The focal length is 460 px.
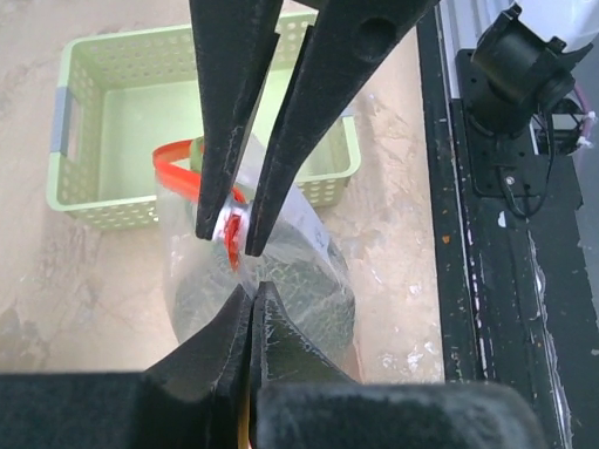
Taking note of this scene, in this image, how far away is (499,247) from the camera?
0.476 metres

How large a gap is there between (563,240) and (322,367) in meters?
0.475

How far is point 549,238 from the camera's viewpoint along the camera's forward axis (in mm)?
476

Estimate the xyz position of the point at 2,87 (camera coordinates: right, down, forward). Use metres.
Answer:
(-0.383, -0.177, 0.564)

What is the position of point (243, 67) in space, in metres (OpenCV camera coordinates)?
(-0.012, -0.034, 0.097)

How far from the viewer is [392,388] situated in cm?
3.3

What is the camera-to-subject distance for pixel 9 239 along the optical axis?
1.592 feet

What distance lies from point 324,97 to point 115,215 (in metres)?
0.390

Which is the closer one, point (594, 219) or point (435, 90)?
point (594, 219)

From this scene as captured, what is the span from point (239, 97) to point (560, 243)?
0.467 m

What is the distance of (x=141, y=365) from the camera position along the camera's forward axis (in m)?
0.437

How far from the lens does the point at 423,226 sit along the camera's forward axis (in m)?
0.491

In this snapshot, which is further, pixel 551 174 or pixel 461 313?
pixel 551 174

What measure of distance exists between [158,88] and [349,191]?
0.891 feet

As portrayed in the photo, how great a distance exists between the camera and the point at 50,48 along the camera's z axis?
23.17 inches

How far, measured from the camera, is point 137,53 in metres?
0.508

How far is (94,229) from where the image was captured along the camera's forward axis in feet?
1.605

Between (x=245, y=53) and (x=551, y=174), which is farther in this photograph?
(x=551, y=174)

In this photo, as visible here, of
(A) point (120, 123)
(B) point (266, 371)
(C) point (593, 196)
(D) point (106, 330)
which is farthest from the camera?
(A) point (120, 123)

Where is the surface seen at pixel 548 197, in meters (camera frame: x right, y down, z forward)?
(0.264, -0.029, 0.492)

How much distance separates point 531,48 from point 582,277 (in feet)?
0.749

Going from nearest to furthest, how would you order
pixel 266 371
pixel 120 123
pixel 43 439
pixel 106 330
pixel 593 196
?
pixel 43 439
pixel 266 371
pixel 106 330
pixel 593 196
pixel 120 123

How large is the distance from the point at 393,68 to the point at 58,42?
1.463 feet
